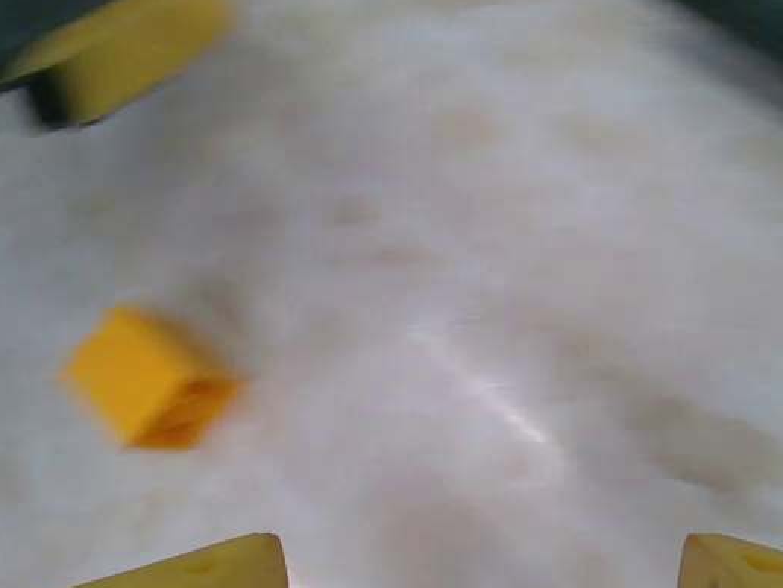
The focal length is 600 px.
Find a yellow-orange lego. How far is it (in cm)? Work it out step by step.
Position in the image: (150, 379)
Edge pixels: (91, 336), (205, 429)
Size in the image = √((205 − 91)² + (429 − 336)²) = 147 px
Real size ≈ 4.8 cm
Distance = focal length × real size / size in the image = 600 × 4.8 / 147 = 19.6 cm
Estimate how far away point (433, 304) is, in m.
0.21
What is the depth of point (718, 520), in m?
0.17
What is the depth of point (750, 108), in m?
0.20
